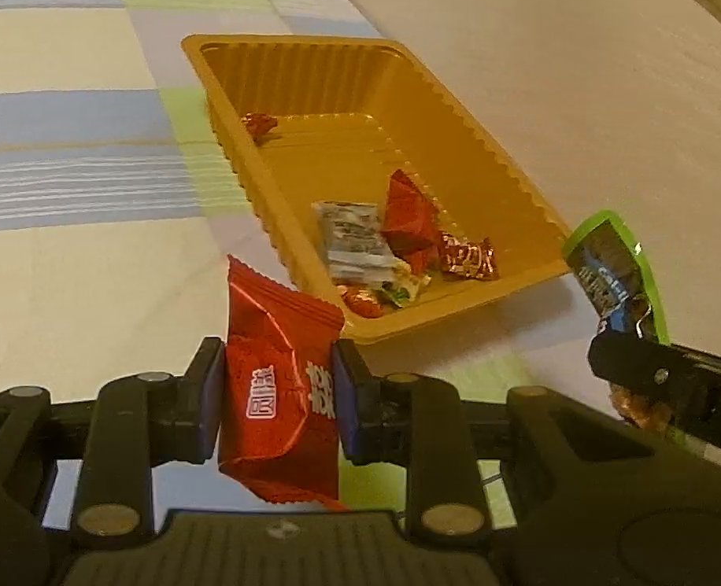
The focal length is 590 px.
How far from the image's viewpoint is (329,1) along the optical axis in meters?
0.658

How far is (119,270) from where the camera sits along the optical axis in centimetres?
33.2

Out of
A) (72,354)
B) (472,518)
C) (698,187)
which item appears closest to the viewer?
(472,518)

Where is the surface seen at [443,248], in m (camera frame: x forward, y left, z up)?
(0.416, -0.059, 0.031)

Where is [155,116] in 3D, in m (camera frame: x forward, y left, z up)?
(0.424, 0.159, 0.136)

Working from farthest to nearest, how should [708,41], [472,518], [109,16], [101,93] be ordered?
[109,16] → [101,93] → [708,41] → [472,518]

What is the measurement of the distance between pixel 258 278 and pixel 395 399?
0.056 m

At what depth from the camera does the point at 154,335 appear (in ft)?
1.034

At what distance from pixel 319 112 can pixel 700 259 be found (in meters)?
0.341

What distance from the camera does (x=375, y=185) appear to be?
18.25 inches

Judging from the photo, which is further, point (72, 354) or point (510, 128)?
point (510, 128)

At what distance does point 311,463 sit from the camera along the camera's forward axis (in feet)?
0.432

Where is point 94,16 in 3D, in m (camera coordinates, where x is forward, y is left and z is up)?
(0.480, 0.253, 0.263)

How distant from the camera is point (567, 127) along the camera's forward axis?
472 millimetres

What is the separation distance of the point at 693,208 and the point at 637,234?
0.182ft

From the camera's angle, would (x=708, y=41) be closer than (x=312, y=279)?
No

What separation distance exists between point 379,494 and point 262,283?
19.3cm

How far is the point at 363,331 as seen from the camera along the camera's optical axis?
0.930 feet

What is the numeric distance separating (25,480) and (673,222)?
452 mm

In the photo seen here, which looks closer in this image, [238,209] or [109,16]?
[238,209]

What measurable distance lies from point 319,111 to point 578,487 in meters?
0.464

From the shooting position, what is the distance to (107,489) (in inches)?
2.66

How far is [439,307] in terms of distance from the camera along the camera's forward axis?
31.4 centimetres
